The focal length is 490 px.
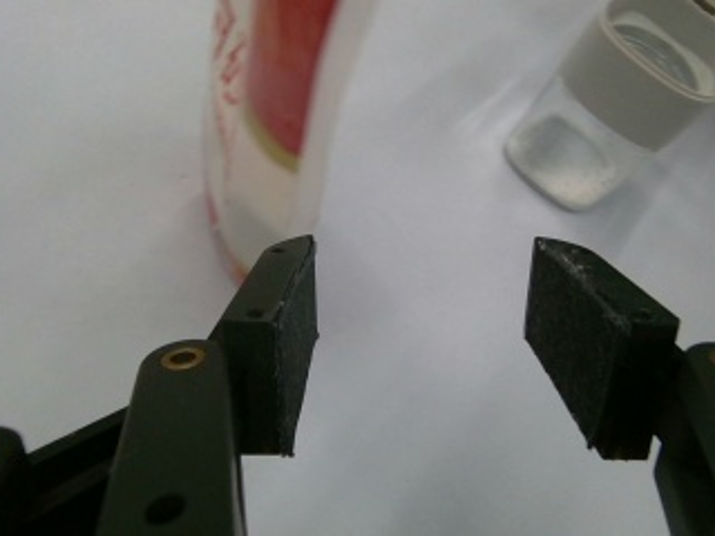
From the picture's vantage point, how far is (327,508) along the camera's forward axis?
0.204 m

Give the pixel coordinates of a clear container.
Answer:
(626,101)

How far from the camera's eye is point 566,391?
8.9 cm

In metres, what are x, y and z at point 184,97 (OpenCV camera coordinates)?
(-0.099, -0.098, 0.282)

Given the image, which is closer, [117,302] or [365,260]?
[117,302]

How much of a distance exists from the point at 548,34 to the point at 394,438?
0.337 metres

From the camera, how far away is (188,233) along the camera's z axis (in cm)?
24.6

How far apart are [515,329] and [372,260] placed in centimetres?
8.7

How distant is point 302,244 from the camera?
0.348 ft

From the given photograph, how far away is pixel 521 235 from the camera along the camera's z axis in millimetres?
289

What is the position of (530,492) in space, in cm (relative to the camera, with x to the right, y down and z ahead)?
(8.2, 10.6, 22.5)

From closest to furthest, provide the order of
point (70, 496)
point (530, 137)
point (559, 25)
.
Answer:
point (70, 496), point (530, 137), point (559, 25)

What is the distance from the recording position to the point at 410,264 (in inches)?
10.41

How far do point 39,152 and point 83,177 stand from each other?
0.085 ft

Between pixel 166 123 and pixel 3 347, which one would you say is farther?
pixel 166 123

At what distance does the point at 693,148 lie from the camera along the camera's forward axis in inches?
14.05

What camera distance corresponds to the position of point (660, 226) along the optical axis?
0.317 meters

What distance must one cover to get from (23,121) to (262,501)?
0.731ft
